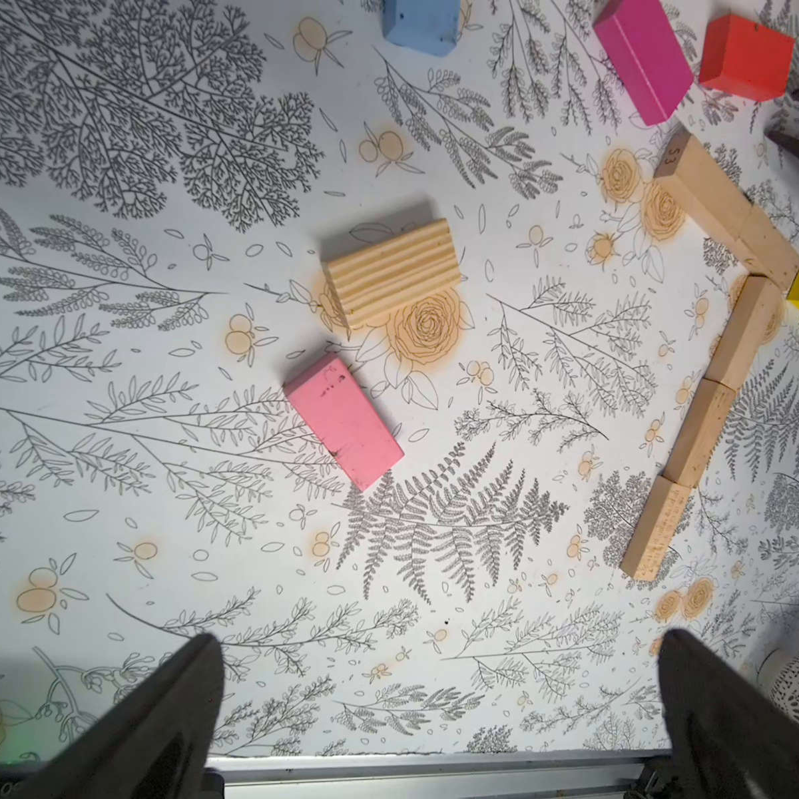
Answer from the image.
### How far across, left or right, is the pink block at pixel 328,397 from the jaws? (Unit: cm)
Left 4.8cm.

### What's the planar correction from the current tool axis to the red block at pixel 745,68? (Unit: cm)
Right 17.9cm, up 13.0cm.

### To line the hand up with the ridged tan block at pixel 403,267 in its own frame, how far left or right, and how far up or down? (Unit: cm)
Left 1.4cm, up 4.5cm.

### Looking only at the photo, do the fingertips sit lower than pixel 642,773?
No.

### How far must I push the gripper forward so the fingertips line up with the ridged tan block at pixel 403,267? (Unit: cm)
About 14.4cm.

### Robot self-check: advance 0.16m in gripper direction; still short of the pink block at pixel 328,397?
No.

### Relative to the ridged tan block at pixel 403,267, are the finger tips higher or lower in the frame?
Lower.

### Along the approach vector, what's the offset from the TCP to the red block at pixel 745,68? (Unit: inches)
About 9.7in.

